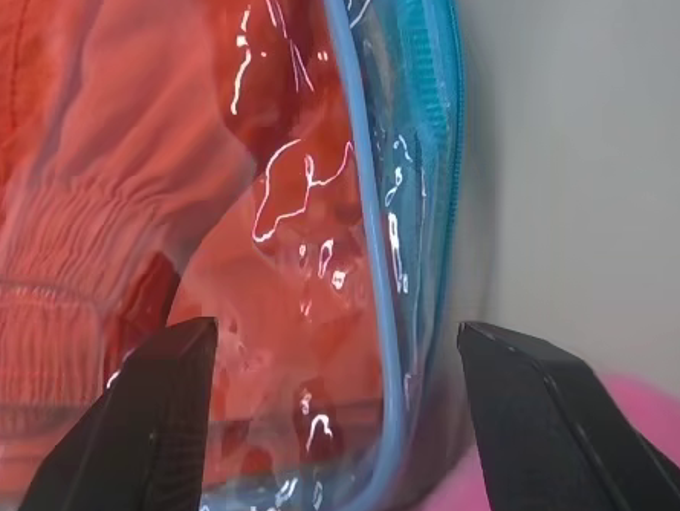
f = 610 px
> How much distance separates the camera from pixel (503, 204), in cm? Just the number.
14.7
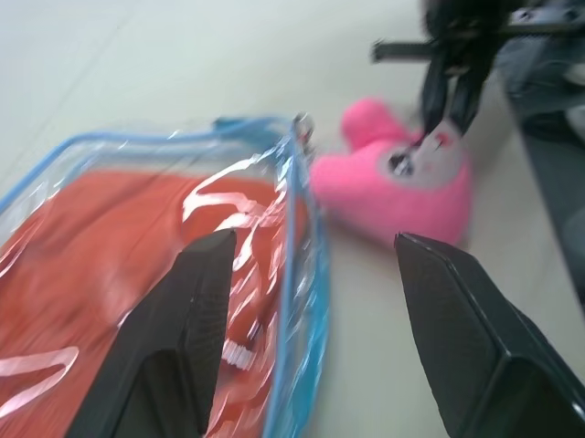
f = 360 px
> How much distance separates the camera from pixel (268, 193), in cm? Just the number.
20.7
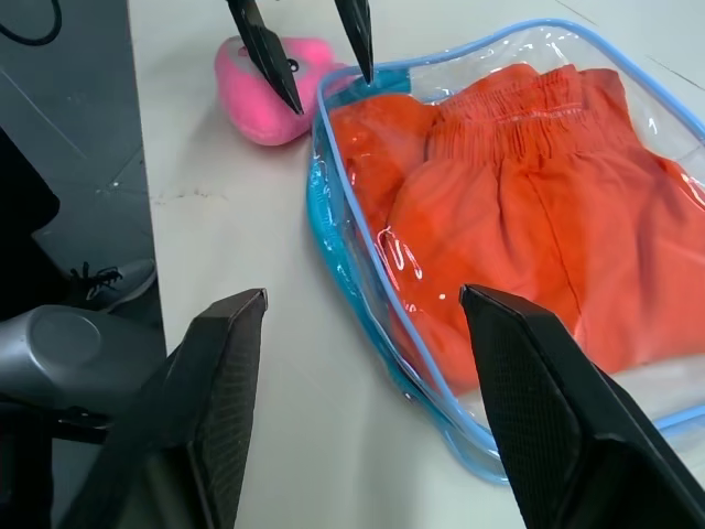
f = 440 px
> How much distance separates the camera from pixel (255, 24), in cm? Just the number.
23.7
